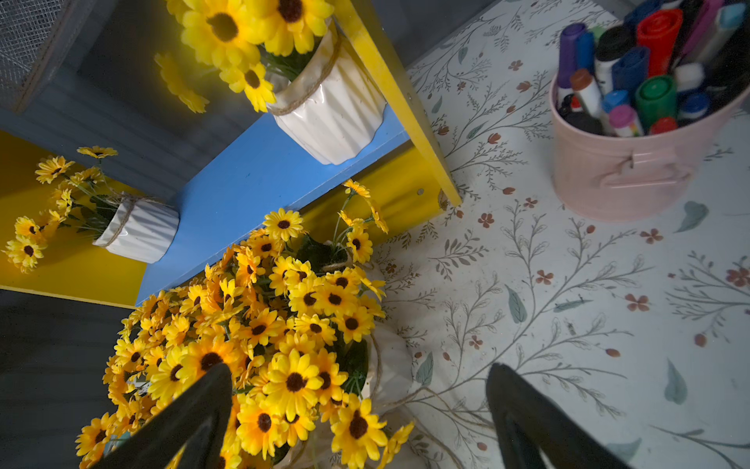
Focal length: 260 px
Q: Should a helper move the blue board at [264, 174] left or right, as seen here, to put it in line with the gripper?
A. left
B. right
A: B
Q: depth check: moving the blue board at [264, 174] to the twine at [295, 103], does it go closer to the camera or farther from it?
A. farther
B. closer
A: B
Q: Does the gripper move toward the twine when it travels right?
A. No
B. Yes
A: A
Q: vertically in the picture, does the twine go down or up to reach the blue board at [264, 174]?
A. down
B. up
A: A
